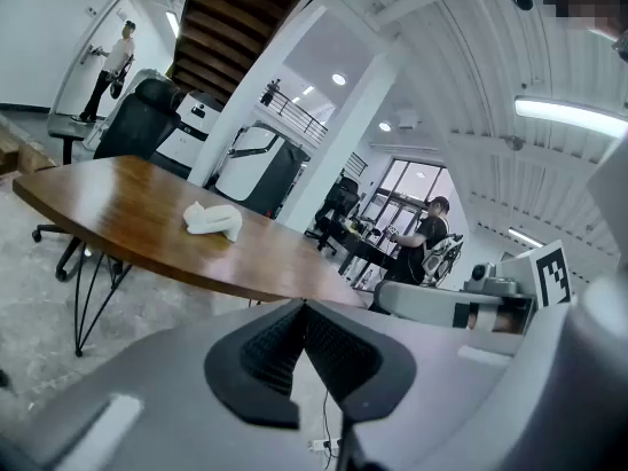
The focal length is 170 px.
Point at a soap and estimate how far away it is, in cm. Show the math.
Location: (213, 222)
Edges: (182, 214), (241, 225)
Size in pixels = √((241 − 182)² + (225 − 214)²) = 60 px
True size ≈ 15.7 cm
Depth = focal length × true size / size in pixels = 170 × 15.7 / 60 = 44.5 cm
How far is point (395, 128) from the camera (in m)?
5.90
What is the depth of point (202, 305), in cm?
98.1
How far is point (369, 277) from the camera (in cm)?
193.0
